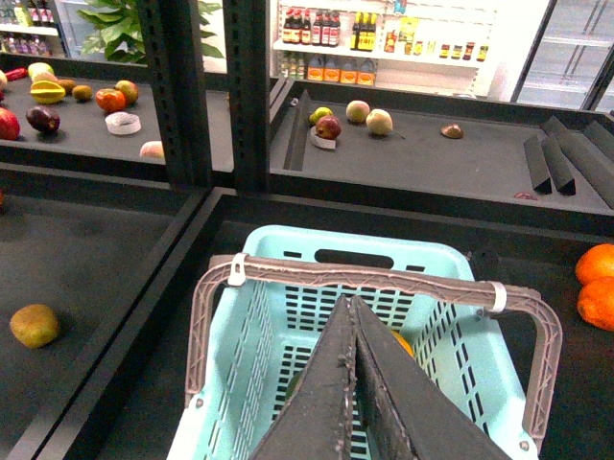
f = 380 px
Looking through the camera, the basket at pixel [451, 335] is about 46 centimeters away.
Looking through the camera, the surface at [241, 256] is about 31 centimeters away.
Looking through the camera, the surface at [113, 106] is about 130 centimeters away.
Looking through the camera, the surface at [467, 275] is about 48 centimeters away.
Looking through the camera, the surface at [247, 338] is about 45 centimeters away.
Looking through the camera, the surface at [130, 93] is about 136 centimeters away.
